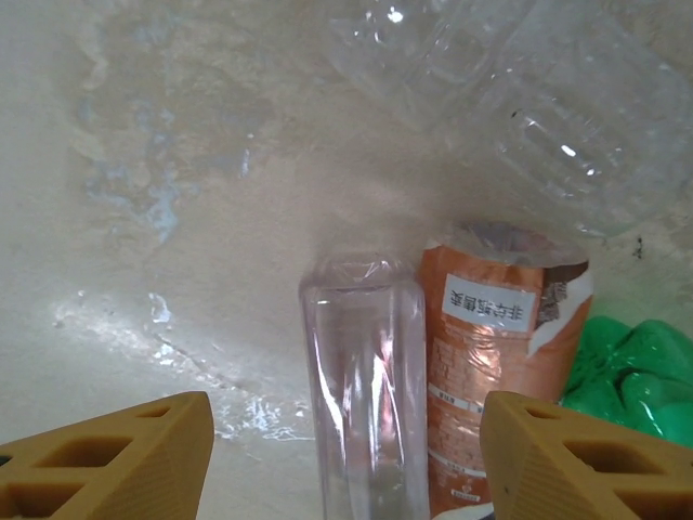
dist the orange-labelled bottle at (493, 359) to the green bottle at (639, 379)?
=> 66 mm
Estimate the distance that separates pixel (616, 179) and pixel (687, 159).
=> 22 mm
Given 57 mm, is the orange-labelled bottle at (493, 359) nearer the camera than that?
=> No
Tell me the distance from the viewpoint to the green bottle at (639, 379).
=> 158 mm
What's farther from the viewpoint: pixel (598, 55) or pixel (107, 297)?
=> Pixel (107, 297)
